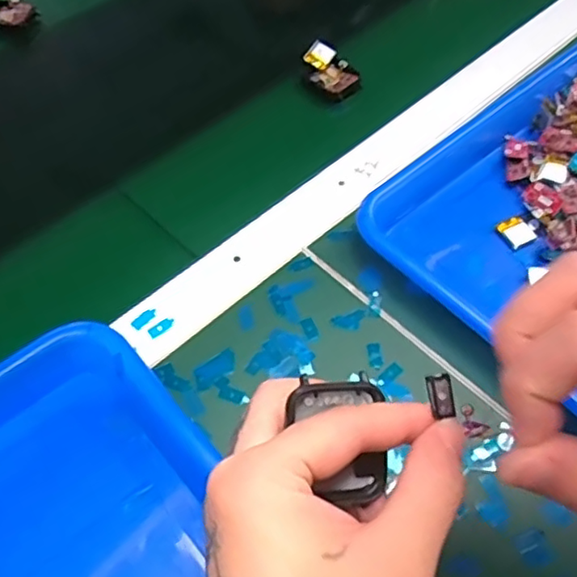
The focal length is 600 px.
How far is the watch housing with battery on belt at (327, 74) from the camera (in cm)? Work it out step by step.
Endpoints: (305, 51), (350, 95)
Physical size ≈ 5.2 cm
Apparent size = √((350 − 305)² + (95 − 51)²) = 63 px
Distance from the camera = focal length × physical size / apparent size = 600 × 5.2 / 63 = 49.5 cm
